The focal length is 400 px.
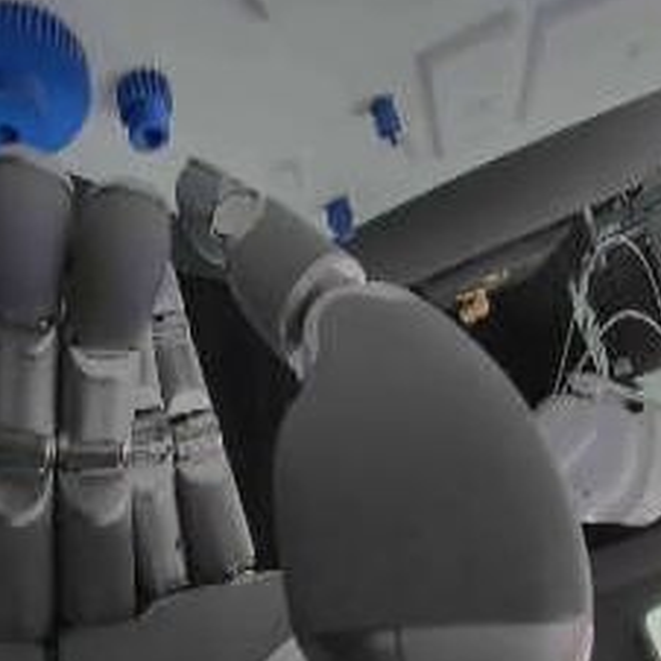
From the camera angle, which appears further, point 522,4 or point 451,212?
point 451,212

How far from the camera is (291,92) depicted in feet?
0.565

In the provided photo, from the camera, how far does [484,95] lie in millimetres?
215

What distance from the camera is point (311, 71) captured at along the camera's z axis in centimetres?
16.5

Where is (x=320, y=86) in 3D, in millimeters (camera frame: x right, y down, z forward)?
(-2, -92, 175)

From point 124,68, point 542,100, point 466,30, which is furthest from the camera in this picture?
point 542,100

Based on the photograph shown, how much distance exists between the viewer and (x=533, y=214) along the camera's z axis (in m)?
0.570

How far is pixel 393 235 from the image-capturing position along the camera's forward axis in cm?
44.5

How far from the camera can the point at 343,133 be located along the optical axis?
0.220m

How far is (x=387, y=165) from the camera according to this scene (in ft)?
0.900

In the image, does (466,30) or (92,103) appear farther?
(466,30)

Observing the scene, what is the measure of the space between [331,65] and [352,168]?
9.7 cm

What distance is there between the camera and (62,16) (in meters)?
0.090

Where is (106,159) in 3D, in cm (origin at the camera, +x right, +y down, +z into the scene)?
(-10.2, -6.6, 15.9)

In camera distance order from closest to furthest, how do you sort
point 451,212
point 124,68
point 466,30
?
point 124,68
point 466,30
point 451,212

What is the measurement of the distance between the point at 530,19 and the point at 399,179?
148mm

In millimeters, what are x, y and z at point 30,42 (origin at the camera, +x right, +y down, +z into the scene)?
(-83, -69, 81)

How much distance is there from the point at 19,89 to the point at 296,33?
0.103 meters

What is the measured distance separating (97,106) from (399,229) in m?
0.349

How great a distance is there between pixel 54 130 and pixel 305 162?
0.489 ft

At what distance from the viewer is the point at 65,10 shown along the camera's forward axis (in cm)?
8.9

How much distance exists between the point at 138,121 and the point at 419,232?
39.2 centimetres
